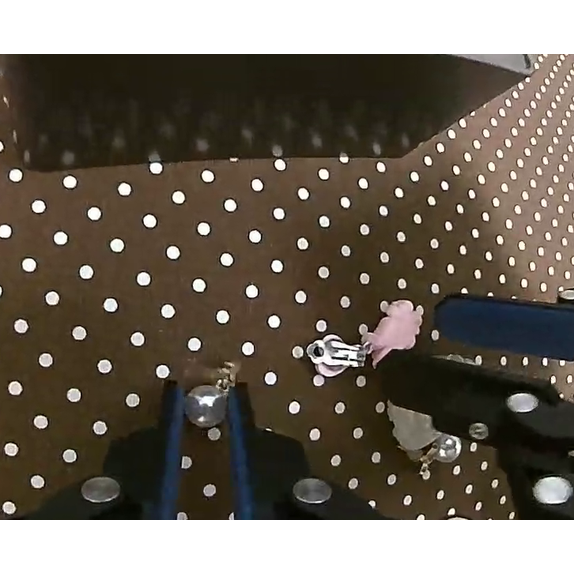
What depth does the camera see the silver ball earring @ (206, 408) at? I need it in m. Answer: Around 0.121m.
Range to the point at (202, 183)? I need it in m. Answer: Around 0.134m.
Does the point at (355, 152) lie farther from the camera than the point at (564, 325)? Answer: Yes.
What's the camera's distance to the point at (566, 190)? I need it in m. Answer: Around 0.216m.
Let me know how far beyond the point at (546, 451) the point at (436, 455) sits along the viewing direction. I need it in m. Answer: Around 0.063m.
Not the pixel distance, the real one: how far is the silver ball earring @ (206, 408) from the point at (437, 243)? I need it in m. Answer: Around 0.100m.
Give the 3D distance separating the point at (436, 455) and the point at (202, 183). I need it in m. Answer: Around 0.112m.
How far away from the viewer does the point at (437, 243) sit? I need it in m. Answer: Around 0.169m.
